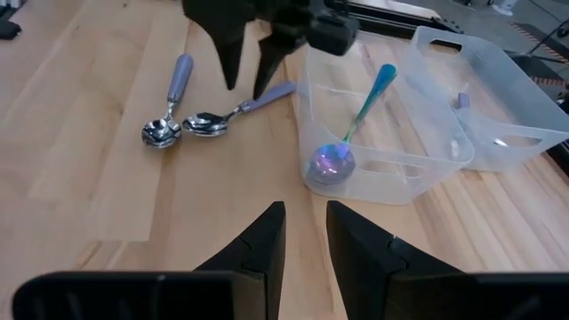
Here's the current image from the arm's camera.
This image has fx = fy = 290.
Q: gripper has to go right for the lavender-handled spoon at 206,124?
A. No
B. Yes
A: A
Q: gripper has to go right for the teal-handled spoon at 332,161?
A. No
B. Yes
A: B
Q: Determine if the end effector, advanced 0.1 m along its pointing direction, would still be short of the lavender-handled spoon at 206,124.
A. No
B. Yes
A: B
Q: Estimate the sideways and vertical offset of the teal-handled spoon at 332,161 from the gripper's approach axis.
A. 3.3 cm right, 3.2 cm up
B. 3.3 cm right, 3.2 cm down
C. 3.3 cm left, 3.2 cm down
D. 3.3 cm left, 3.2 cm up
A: B
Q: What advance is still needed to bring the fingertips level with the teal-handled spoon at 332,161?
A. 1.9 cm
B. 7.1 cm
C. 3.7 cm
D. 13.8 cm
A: D
